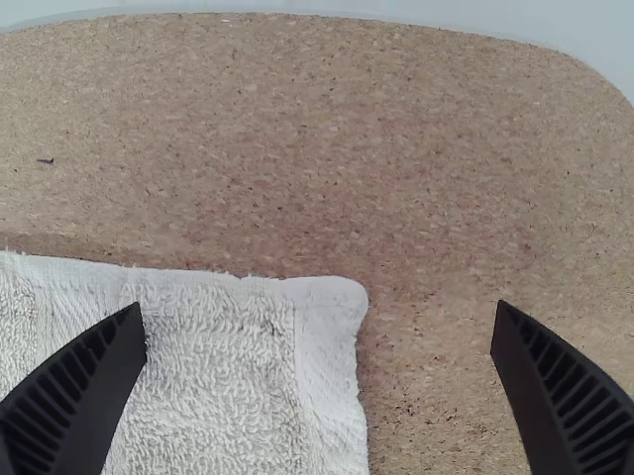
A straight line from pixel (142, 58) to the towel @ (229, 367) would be 8 centimeters long.
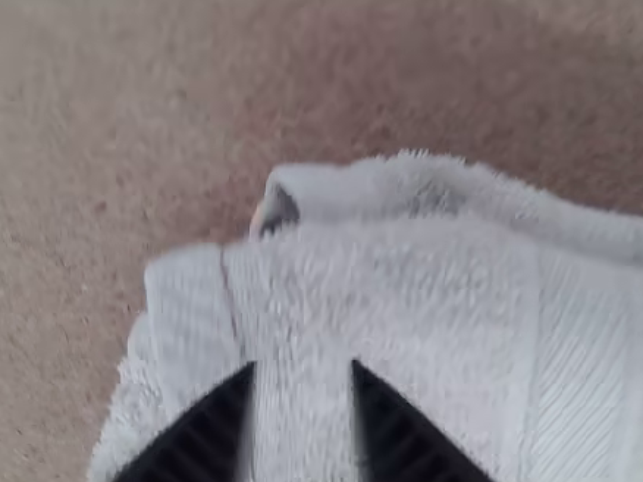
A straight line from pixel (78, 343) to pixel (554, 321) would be 11 centimeters long.
